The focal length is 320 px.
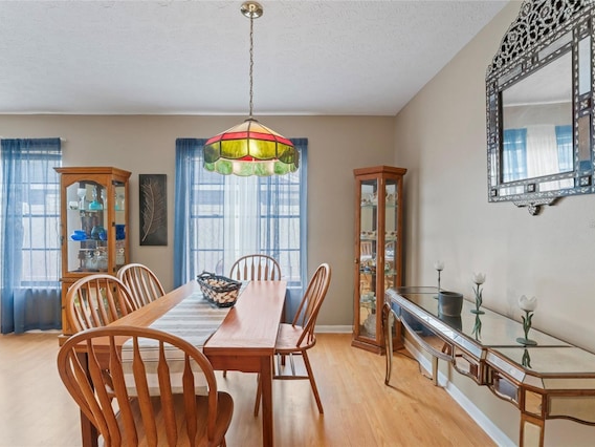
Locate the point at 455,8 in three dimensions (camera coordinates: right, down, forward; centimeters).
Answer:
(93, -126, 188)

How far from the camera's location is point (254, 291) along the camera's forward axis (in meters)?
2.49

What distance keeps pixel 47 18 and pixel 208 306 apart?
2057 millimetres

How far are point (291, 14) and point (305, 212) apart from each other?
212 cm

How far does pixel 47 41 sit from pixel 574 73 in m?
3.10

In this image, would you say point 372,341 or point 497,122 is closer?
point 497,122

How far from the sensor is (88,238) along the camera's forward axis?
3381 mm

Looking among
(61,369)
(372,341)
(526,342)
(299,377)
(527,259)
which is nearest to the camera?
(61,369)

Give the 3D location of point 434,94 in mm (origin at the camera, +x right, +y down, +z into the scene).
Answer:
(1172, -1101, 2744)

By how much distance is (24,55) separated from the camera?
2.37m

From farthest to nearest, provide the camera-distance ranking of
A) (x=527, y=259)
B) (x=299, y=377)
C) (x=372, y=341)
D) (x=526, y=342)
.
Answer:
(x=372, y=341)
(x=299, y=377)
(x=527, y=259)
(x=526, y=342)

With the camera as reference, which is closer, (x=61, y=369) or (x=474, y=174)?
(x=61, y=369)

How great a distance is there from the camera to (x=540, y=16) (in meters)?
1.53

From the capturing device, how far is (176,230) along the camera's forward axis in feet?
11.9

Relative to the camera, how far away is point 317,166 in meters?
3.73

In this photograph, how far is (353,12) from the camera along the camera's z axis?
1.90 meters

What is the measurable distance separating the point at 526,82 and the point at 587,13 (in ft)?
1.19

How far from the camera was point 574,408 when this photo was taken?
43.0 inches

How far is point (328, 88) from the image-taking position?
9.78ft

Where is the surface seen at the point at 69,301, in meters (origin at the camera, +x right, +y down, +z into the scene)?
(-1.13, 0.39, 1.56)

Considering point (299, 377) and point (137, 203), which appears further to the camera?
point (137, 203)

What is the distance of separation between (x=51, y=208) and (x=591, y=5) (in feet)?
15.3

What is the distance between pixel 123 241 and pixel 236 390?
215 centimetres
